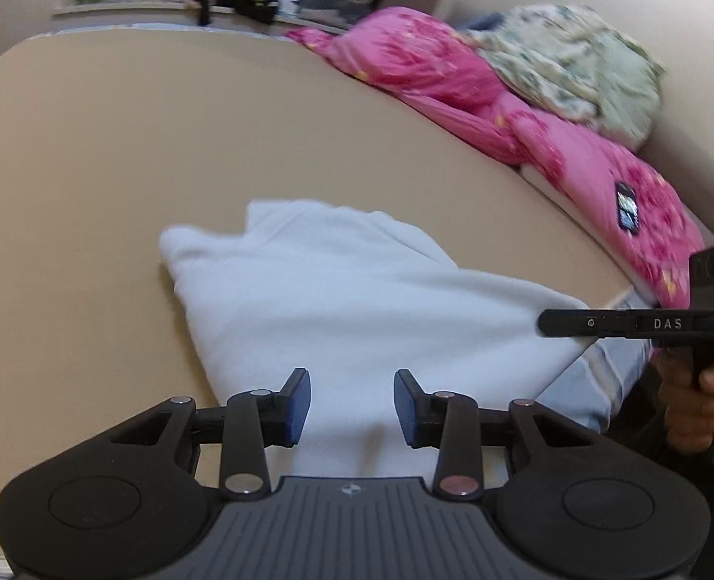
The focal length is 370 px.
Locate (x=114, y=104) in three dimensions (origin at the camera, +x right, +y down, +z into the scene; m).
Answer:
(-0.424, -0.325, 0.478)

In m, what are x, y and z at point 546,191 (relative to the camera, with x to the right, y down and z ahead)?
(0.591, -0.308, 1.008)

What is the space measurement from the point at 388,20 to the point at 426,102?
1.671ft

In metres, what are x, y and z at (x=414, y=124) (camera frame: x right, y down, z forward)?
(0.163, -0.473, 0.963)

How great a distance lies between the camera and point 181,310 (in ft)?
0.902

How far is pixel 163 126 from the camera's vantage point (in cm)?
47.4

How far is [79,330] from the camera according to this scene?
22.2 centimetres

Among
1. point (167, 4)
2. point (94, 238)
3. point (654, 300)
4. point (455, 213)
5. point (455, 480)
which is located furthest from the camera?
point (167, 4)

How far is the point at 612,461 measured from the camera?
0.189 feet

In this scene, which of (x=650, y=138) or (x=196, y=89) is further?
(x=650, y=138)

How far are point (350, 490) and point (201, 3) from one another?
2.290 m

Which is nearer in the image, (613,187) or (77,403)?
(77,403)

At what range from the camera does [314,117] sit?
701mm

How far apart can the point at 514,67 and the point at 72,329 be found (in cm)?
141.5

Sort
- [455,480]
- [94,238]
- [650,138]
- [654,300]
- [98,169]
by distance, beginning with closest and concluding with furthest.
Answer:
[455,480]
[94,238]
[98,169]
[654,300]
[650,138]

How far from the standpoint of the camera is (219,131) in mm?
516

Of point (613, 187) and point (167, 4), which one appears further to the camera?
point (167, 4)

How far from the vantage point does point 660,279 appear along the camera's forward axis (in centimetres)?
73.3

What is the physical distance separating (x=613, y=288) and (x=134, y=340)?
36.07 inches

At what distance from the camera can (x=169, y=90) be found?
58.3 cm

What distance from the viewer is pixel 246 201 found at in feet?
1.340

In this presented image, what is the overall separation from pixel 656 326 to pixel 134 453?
1.048ft

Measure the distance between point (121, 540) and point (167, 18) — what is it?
7.566 feet
